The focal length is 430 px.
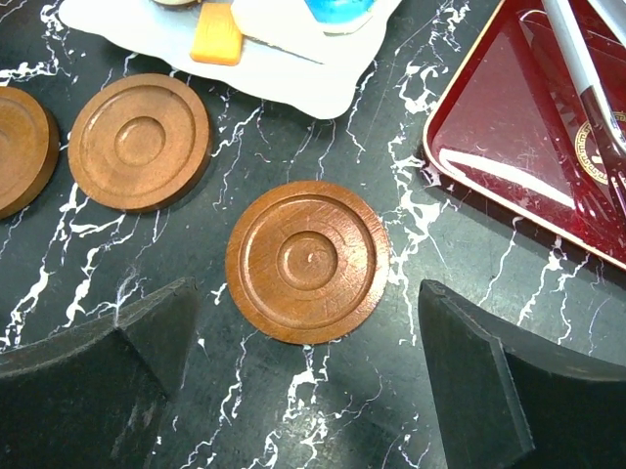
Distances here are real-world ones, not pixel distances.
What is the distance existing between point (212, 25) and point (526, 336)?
32.2 centimetres

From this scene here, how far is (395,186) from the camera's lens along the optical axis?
0.296m

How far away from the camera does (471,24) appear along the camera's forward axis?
31.9cm

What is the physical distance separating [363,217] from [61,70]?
0.281 metres

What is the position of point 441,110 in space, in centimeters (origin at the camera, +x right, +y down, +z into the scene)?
(8.9, -8.6, 29.1)

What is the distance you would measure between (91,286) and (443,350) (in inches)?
10.73

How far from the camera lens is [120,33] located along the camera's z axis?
0.332 m

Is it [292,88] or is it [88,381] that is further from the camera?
[292,88]

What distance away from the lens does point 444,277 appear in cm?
27.7

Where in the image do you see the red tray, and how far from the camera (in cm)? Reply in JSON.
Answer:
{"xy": [517, 195], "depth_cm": 28.1}

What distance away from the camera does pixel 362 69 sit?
0.980 feet

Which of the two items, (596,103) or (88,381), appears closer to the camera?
(88,381)

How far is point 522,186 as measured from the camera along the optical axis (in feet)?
0.927

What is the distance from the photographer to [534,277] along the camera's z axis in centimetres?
27.0

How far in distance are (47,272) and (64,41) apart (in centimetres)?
19.7

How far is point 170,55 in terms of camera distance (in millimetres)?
324

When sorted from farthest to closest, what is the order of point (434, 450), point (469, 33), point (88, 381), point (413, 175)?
1. point (469, 33)
2. point (413, 175)
3. point (434, 450)
4. point (88, 381)

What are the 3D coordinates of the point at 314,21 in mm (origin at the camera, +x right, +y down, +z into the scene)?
(1, -148, 294)
